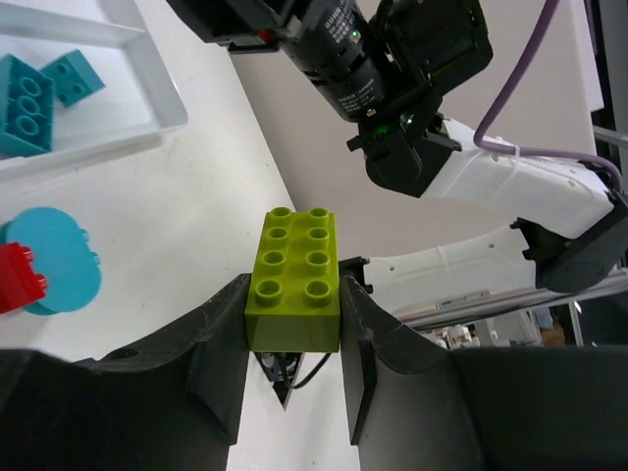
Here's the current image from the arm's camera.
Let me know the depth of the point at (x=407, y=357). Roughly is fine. Roughly 7 centimeters
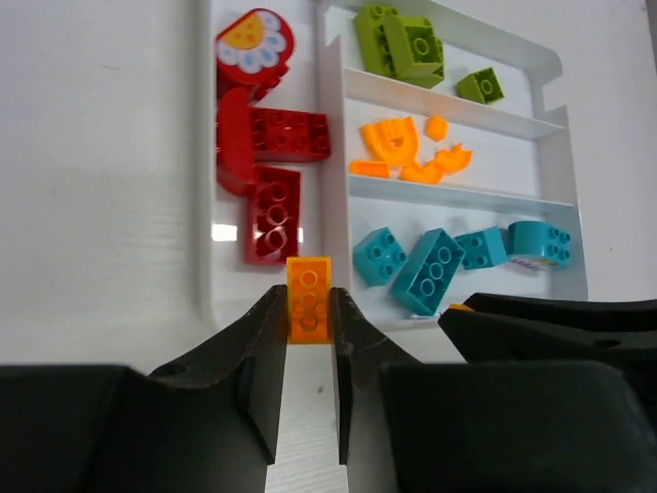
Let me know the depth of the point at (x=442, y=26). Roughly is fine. Roughly 36 centimeters
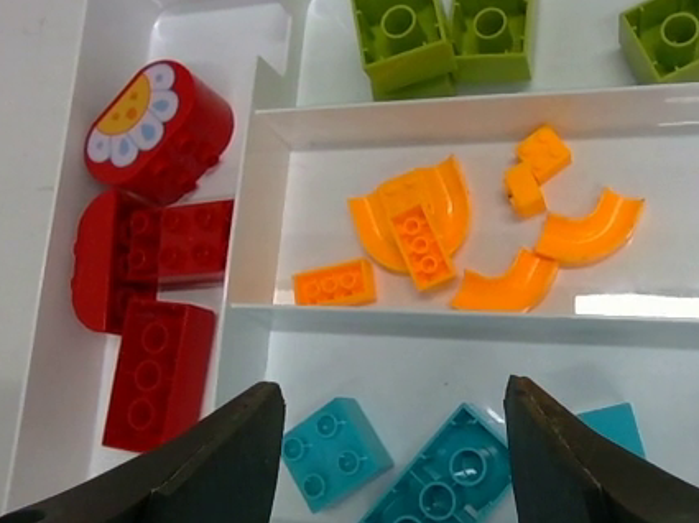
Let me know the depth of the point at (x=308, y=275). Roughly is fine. Roughly 27 centimeters
